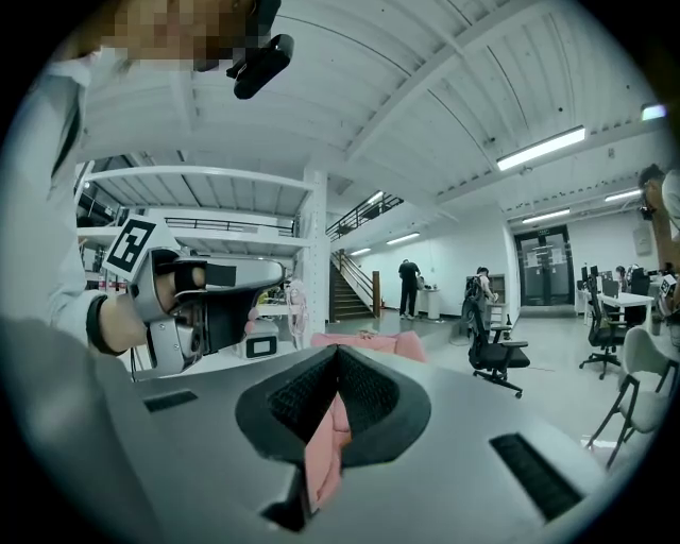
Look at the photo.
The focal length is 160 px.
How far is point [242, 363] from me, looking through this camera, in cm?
Approximately 89.2 cm.
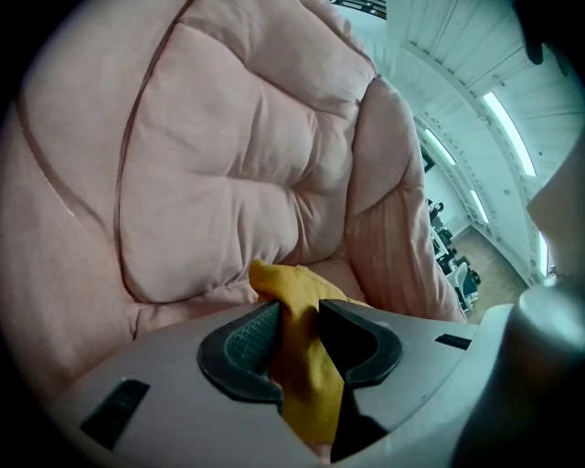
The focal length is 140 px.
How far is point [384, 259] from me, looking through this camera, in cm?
Approximately 24.8 cm.
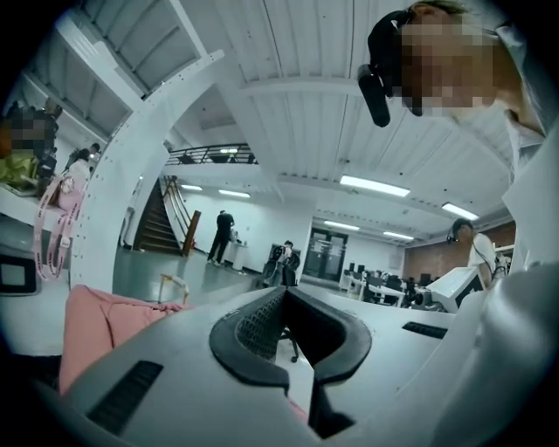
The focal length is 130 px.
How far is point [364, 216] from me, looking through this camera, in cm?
Approximately 397.7 cm.
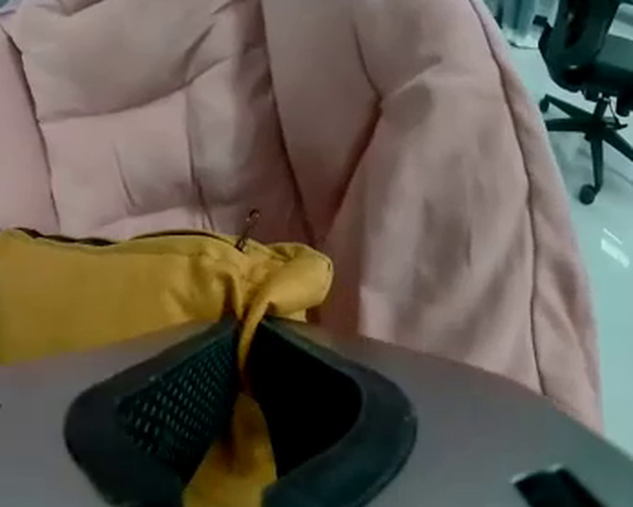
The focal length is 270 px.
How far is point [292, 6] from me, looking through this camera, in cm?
Approximately 17.9 cm.
